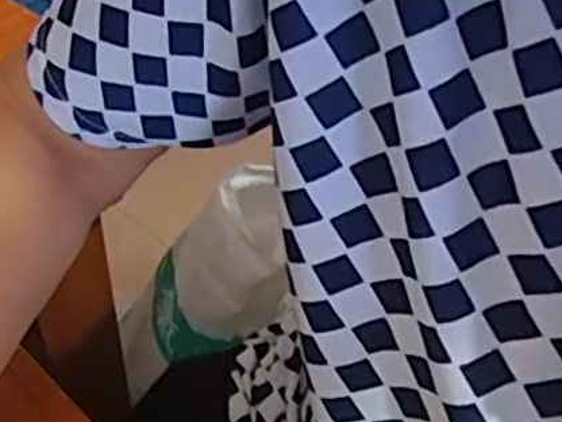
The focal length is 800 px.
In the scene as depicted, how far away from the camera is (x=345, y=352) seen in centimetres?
31.0

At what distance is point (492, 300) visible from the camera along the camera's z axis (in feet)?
0.892

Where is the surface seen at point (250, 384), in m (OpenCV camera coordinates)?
(-0.018, 0.103, 0.475)

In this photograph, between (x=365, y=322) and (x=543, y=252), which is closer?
(x=543, y=252)

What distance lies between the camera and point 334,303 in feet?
0.981

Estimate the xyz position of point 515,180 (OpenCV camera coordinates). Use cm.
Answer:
(6.6, -0.8, 25.3)

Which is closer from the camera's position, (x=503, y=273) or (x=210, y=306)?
(x=503, y=273)

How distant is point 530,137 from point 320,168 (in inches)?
2.56

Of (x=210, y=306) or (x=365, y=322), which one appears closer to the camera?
(x=365, y=322)

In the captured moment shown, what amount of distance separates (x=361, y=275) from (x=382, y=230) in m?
0.019

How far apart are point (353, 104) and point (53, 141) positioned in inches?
5.39

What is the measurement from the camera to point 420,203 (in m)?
0.259

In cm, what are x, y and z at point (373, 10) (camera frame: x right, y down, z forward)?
(2.6, -5.9, 25.4)

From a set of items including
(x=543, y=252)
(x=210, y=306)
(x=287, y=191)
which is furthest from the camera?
(x=210, y=306)

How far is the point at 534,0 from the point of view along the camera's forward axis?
0.746ft

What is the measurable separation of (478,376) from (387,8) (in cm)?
12.1

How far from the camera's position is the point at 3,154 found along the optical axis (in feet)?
1.061

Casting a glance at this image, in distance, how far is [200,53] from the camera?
0.964 ft

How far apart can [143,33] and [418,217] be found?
115 mm

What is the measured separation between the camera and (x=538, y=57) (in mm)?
232

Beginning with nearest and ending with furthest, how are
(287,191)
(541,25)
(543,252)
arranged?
(541,25), (543,252), (287,191)

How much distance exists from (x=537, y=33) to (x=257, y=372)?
29.8cm

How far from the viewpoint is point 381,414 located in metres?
0.320
